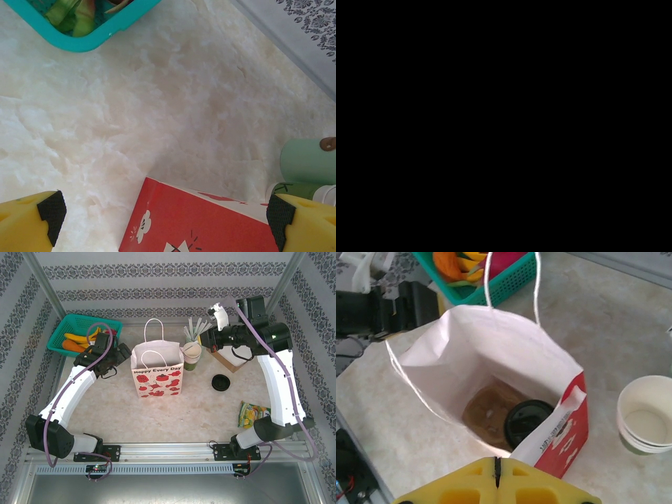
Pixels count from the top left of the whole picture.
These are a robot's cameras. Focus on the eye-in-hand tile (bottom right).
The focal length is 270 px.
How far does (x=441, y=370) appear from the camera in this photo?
0.390 meters

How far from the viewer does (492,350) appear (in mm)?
404

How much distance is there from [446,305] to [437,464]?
429mm

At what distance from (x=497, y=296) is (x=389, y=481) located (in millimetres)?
485

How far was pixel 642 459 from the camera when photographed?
44.5 centimetres

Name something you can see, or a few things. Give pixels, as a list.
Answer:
- handles (538, 279)

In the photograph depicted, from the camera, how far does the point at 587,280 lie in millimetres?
632

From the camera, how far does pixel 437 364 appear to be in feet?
1.243

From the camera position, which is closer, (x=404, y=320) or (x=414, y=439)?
(x=404, y=320)

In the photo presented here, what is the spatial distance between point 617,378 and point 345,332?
18.07 inches

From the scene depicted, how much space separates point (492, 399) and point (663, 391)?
29.3cm

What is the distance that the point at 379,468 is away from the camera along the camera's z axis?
0.584 metres

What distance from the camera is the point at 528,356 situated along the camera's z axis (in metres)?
0.355

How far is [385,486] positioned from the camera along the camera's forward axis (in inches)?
22.13

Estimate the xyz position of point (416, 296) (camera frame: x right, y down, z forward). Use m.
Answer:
(-0.112, -0.103, 0.333)

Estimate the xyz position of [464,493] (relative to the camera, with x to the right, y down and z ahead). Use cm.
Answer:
(-1.0, 3.1, 7.2)

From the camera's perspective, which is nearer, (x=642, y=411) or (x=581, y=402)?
(x=581, y=402)

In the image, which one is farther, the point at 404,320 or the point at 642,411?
the point at 642,411
